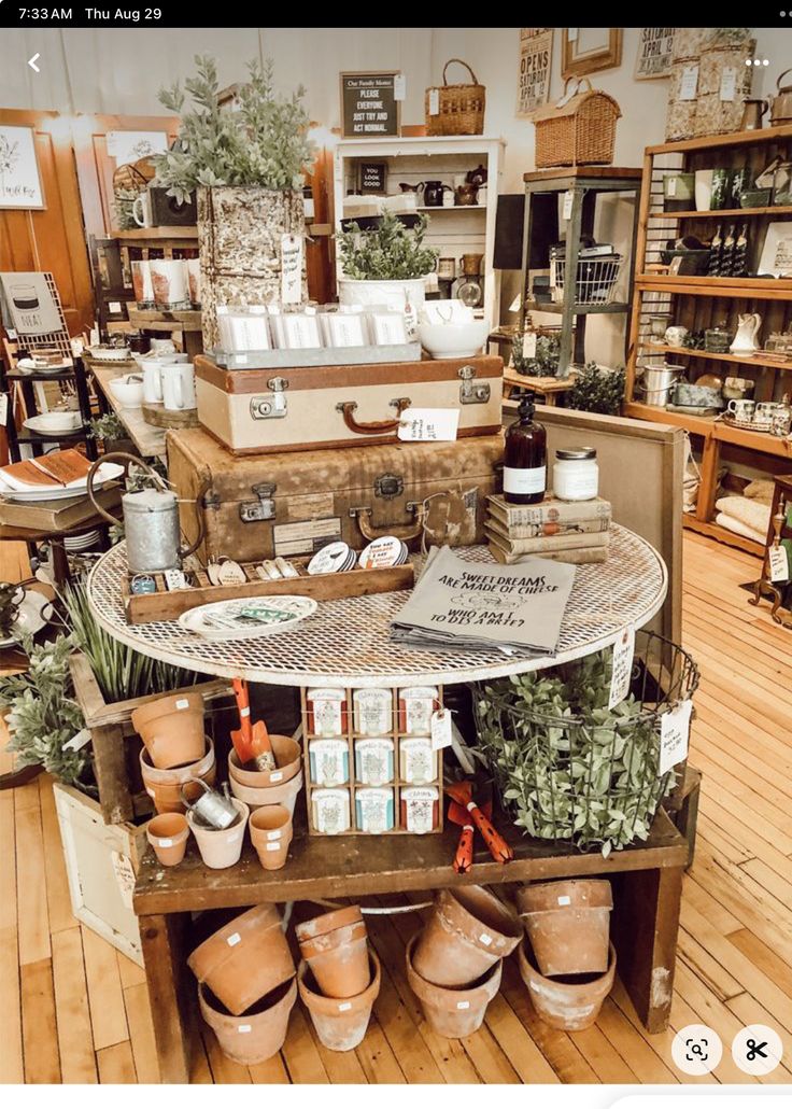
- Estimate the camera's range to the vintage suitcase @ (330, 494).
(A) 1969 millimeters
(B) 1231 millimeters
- A
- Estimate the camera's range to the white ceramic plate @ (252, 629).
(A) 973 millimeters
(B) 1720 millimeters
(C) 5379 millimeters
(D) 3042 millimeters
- B
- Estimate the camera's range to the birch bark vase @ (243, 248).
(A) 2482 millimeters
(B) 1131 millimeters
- A
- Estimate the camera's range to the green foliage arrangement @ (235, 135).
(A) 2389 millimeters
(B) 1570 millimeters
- A
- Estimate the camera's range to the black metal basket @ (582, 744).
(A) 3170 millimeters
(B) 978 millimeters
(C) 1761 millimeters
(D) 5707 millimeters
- C
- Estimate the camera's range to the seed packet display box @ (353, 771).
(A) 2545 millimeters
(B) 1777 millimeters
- B
